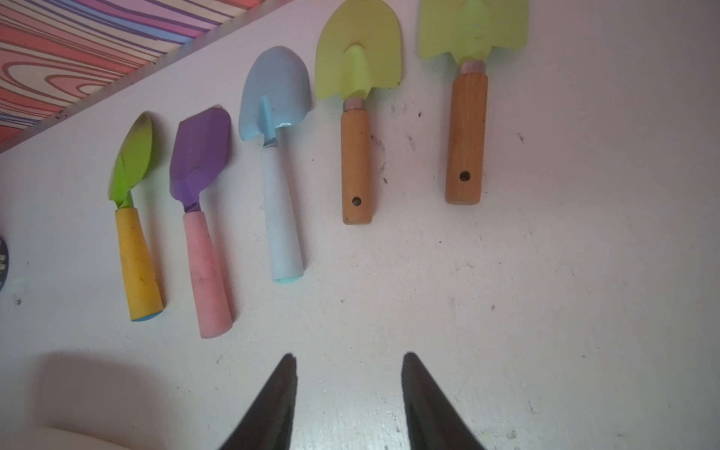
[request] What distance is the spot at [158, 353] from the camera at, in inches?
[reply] 9.9 in.
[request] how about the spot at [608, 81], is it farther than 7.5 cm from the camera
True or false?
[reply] True.
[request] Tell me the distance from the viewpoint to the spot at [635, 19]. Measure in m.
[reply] 0.162 m.
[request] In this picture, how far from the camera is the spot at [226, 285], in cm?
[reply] 23.5 cm.
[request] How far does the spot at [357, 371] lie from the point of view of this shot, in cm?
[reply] 19.4 cm.
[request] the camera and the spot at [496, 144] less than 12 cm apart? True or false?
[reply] False.
